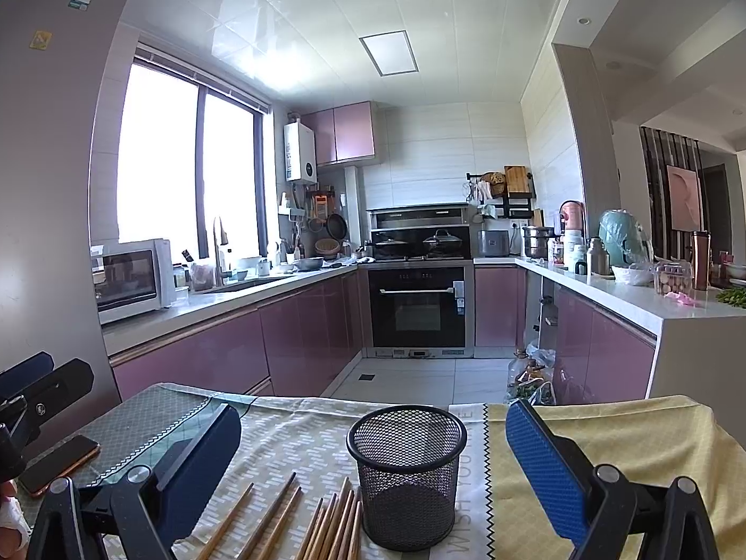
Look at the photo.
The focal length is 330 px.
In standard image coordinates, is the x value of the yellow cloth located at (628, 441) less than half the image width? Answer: no
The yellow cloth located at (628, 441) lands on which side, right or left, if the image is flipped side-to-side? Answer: left
